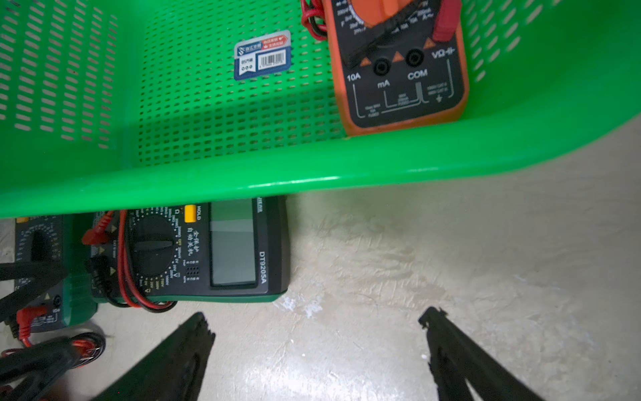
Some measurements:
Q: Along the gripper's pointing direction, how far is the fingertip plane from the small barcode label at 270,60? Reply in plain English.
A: 16.4cm from the fingertips.
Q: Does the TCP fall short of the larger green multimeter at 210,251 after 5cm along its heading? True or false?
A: true
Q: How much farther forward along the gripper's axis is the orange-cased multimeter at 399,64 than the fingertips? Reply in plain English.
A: Something like 9.2cm.
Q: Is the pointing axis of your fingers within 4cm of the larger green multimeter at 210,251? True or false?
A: false
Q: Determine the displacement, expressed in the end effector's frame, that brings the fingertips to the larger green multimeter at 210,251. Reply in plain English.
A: Move the gripper 8.2cm to the left, 2.2cm down and 7.3cm forward.
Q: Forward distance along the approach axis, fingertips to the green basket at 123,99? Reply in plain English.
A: Something like 18.7cm.
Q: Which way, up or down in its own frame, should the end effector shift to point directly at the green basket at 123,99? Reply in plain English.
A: For pointing at the green basket at 123,99, the required vertical shift in the gripper's frame is up.
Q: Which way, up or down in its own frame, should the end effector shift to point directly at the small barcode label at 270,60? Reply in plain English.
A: In the gripper's frame, pointing straight at the small barcode label at 270,60 requires the gripper to move up.
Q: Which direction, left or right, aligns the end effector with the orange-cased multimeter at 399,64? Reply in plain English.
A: That's right.
